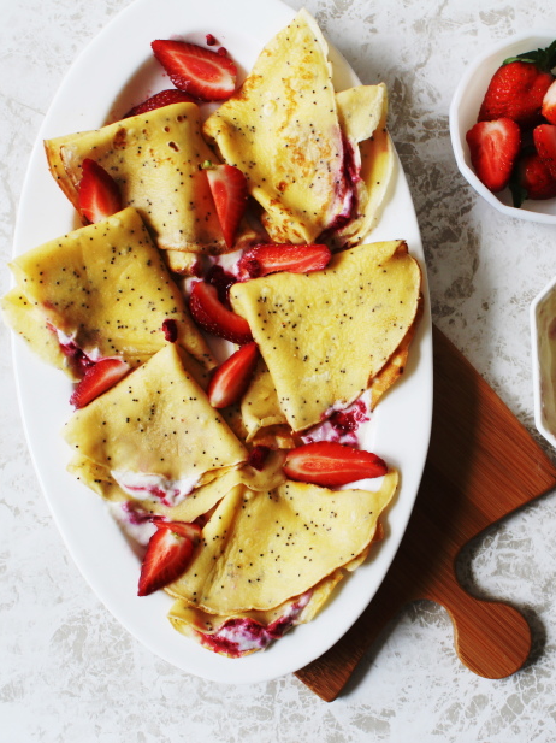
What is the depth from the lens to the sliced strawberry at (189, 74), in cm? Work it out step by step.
Edges: (151, 47), (236, 78)
Physical span across the view ≈ 4.8 cm
Span in the image = √((236 - 151)² + (78 - 47)²) = 90 px
Focal length ≈ 1750 px
Depth = focal length · physical span / span in the image = 1750 · 4.8 / 90 = 93.3 cm
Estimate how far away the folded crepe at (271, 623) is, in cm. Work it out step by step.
Edges: (169, 611), (344, 578)
Physical span across the view ≈ 9.5 cm
Span in the image = √((344 - 169)² + (611 - 578)²) = 178 px
Depth = focal length · physical span / span in the image = 1750 · 9.5 / 178 = 93.4 cm
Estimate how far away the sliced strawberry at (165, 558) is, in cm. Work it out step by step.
Edges: (173, 522), (147, 595)
Physical span across the view ≈ 4.1 cm
Span in the image = √((173 - 147)² + (595 - 522)²) = 77 px
Depth = focal length · physical span / span in the image = 1750 · 4.1 / 77 = 93.2 cm
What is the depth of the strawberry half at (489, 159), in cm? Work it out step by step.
Edges: (494, 119), (494, 191)
Physical span across the view ≈ 3.8 cm
Span in the image = 191 - 119 = 72 px
Depth = focal length · physical span / span in the image = 1750 · 3.8 / 72 = 92.4 cm
